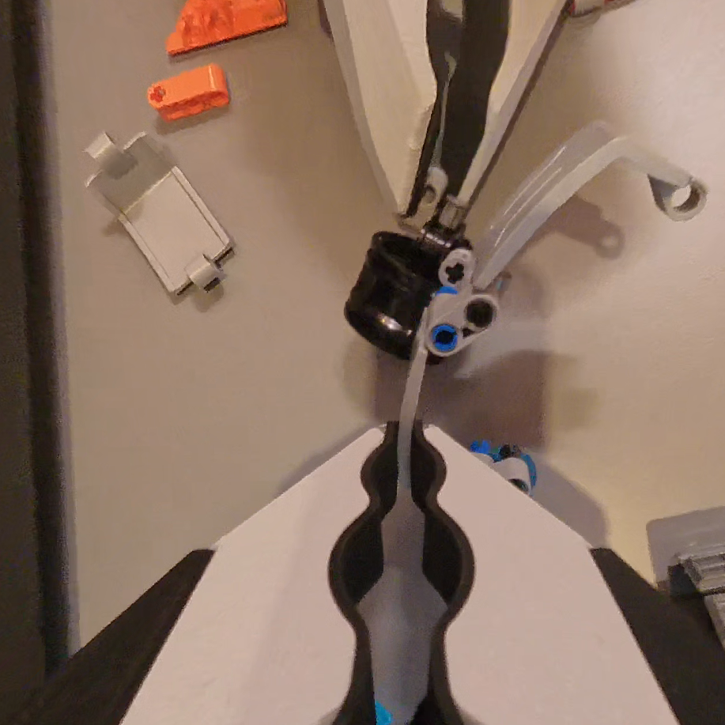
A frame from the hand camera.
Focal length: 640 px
Judging by depth only, is the thin grey curved plastic panel seen at (411,402) nearer to the viewer than the point at (253,90)? Write 1 for yes and 0 for no.
1
Which is nearer to the camera, would you say: the point at (66,667) or the point at (413,226)?
The point at (66,667)
Need depth of the point at (519,461) from the camera. Roughly is fine.
0.17 m
Tell me the distance from the camera to the point at (582,677). Roughly is fine.
0.07 m
